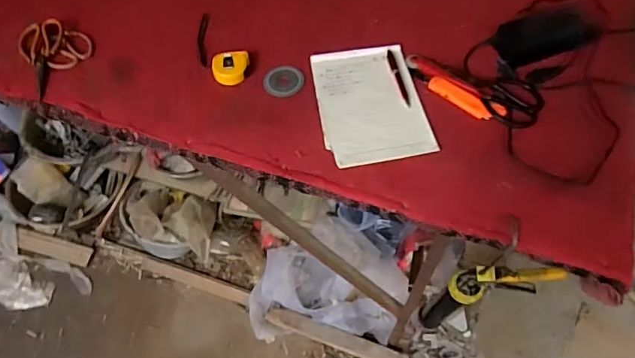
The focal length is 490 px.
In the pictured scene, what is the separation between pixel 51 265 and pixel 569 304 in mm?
1692

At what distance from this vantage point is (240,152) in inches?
34.65

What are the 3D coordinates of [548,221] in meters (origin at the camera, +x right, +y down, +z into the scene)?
(0.368, 0.068, 0.804)

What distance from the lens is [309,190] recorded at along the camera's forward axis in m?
0.859

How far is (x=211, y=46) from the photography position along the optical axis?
1.021m

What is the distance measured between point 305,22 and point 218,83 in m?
0.244

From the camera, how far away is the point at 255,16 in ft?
3.526

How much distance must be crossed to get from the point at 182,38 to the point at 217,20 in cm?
8.7

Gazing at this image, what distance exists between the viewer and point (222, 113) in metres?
0.923

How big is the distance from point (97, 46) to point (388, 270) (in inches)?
40.39

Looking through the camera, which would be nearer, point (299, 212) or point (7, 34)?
point (7, 34)

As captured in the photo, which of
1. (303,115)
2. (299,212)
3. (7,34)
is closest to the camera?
(303,115)

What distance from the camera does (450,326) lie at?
1.528 metres

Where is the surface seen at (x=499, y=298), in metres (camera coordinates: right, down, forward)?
(0.572, 0.376, 1.576)

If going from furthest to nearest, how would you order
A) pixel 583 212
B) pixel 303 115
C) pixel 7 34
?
pixel 7 34 > pixel 303 115 > pixel 583 212

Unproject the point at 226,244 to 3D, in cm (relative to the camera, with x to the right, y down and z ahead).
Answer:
(-31.0, 22.1, 166.6)

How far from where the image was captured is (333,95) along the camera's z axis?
0.943 meters

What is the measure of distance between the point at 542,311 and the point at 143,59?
4.535ft

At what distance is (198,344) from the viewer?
1.508 m

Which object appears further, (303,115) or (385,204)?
(303,115)

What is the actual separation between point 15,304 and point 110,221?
39.4 centimetres

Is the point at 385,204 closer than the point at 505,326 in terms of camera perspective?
Yes

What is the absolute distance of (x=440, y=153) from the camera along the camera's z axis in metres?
0.865
